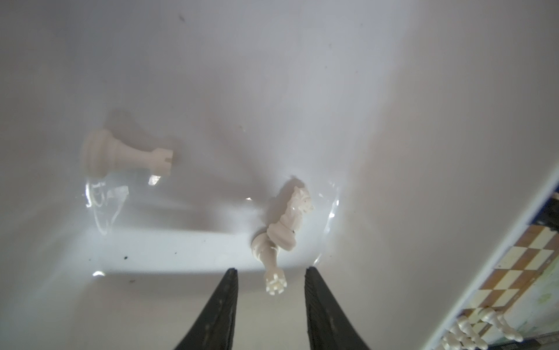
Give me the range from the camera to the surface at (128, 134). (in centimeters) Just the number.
8.3
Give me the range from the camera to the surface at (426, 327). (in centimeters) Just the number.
7.3
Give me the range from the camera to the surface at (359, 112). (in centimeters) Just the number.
9.9
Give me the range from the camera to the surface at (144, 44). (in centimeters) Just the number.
7.2
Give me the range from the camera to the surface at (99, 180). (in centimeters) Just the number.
8.7
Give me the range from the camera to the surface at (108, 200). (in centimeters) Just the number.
9.2
